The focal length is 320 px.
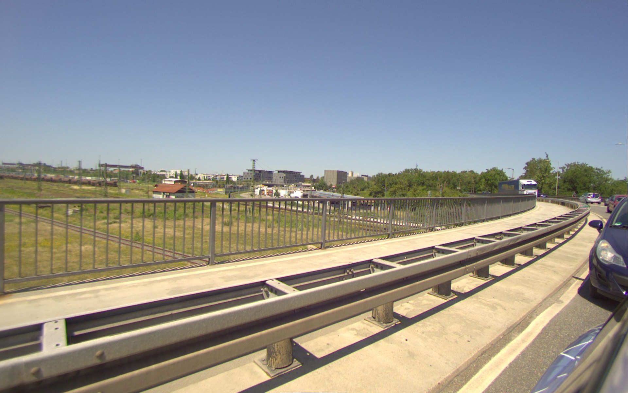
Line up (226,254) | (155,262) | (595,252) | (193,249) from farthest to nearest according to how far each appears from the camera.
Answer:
(193,249) → (226,254) → (155,262) → (595,252)

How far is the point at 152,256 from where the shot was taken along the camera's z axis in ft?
126

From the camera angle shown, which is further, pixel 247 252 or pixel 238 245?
pixel 238 245

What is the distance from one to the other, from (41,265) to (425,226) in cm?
3899

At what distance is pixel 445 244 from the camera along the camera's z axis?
7598 mm

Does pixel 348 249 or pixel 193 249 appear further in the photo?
pixel 348 249

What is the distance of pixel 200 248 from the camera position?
143ft

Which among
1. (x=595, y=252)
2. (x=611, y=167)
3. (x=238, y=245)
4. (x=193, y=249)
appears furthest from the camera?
(x=611, y=167)

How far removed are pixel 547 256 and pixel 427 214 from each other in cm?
306

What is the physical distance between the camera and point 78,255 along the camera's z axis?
1478 inches

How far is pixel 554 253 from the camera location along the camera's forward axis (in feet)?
23.5

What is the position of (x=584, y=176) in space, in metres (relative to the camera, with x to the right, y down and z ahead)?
(65.74, -3.84, 77.84)

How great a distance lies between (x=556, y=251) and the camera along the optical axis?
7456mm

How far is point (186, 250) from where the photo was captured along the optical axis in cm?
4303

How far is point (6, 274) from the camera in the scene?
97.5 ft

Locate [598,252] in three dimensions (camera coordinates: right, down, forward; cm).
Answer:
(399, 79, 448)

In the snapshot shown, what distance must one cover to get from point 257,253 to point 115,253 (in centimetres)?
1676

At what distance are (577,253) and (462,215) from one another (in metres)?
3.84

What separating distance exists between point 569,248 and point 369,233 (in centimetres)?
505

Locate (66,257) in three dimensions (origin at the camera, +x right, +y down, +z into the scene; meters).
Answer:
(-27.05, 6.96, 36.09)

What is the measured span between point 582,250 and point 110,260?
40662 millimetres

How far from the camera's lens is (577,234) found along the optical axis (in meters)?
10.3
